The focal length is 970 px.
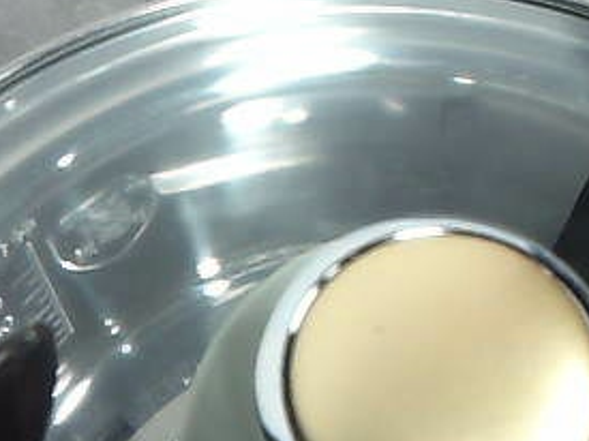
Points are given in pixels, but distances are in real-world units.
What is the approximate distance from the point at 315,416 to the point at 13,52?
31.0cm

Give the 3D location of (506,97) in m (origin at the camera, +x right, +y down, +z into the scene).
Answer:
(0.050, -0.029, 0.226)

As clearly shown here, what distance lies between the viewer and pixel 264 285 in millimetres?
162

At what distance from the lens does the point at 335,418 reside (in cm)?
12.2

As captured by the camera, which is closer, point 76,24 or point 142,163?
point 142,163

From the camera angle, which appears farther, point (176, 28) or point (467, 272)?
point (176, 28)

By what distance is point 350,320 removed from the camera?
0.128 m

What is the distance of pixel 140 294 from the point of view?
226mm

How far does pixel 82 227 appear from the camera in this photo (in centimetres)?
21.5

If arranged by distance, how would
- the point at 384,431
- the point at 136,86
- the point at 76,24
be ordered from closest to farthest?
the point at 384,431
the point at 136,86
the point at 76,24

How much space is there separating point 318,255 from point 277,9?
104mm

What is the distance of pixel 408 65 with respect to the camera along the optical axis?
0.227m

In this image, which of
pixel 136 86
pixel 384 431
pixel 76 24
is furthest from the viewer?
pixel 76 24

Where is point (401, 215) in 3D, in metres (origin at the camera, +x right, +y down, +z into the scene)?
(0.026, -0.001, 0.236)

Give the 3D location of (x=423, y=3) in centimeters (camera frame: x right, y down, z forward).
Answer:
(3.0, -5.2, 22.7)

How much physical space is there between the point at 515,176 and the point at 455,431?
12.3cm

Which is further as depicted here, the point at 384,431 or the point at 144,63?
the point at 144,63

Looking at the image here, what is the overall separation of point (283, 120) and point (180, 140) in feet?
0.080

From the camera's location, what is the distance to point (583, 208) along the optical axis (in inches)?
9.16

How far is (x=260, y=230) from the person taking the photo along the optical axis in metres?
0.233

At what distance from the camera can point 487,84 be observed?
0.226m

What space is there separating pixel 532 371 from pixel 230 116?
0.120m

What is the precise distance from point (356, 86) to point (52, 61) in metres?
0.069
